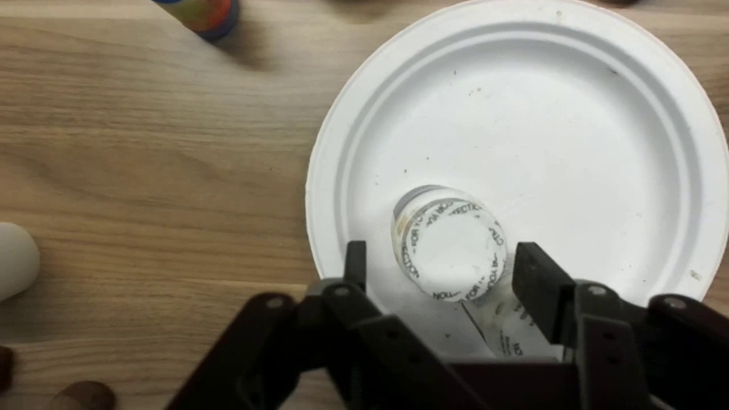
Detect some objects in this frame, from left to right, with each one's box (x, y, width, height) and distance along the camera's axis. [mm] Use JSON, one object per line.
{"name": "white cylindrical object", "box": [0, 223, 40, 78], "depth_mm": 244}
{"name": "white paper plate", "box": [306, 0, 423, 357], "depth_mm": 234}
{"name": "white cylindrical object", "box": [391, 185, 116, 117], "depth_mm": 155}
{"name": "white cylindrical object", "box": [476, 278, 84, 80], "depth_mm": 162}

